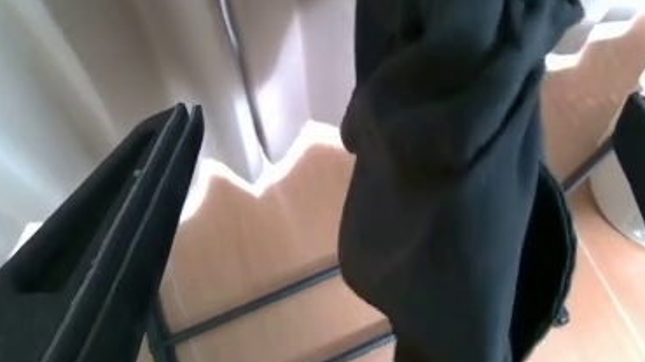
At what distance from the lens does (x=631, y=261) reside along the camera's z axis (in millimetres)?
1241

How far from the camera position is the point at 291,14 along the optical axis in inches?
33.19

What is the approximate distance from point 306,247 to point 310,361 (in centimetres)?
23.9

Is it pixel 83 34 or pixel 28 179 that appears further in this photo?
pixel 28 179

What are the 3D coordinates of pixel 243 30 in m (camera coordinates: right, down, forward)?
(-0.115, -0.222, 0.835)

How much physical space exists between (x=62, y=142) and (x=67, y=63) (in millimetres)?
204

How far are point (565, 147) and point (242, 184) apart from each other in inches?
30.60

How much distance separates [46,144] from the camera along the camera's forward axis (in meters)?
0.926

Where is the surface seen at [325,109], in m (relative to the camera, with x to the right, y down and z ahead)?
(0.009, -0.149, 1.174)

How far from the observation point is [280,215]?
130.5 centimetres

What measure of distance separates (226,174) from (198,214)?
0.109 meters

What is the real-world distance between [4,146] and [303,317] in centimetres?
64.9

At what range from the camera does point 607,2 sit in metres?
1.143

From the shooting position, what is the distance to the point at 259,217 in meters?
1.302

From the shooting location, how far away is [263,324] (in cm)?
121.3

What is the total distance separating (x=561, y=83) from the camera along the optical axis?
1.395m

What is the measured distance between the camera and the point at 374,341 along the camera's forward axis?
1176mm

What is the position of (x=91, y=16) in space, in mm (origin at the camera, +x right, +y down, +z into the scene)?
(-291, -209, 726)

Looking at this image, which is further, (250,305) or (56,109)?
(250,305)

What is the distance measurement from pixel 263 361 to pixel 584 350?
67.0 cm
